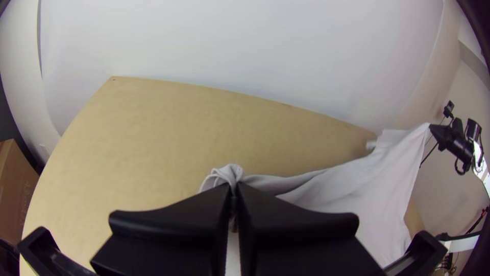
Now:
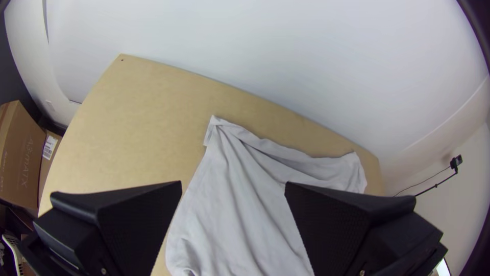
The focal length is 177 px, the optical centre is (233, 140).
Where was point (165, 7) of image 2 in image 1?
[149, 26]
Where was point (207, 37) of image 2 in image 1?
[188, 46]
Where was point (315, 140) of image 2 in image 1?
[307, 123]
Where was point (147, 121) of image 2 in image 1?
[144, 119]
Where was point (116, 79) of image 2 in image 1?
[111, 93]
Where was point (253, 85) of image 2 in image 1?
[237, 85]
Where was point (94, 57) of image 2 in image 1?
[86, 85]
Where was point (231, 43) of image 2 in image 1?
[210, 48]
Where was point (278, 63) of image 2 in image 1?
[253, 58]
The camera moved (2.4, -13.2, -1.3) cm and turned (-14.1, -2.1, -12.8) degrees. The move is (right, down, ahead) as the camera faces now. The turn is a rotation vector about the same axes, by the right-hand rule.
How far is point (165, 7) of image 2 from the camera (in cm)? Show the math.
Match in image 1: (149, 26)
Lens distortion: too large to triangulate
Estimated depth ≈ 30.0 cm
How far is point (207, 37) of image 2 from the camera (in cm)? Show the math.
Match in image 1: (188, 46)
Lens distortion: too large to triangulate
Estimated depth ≈ 37.5 cm
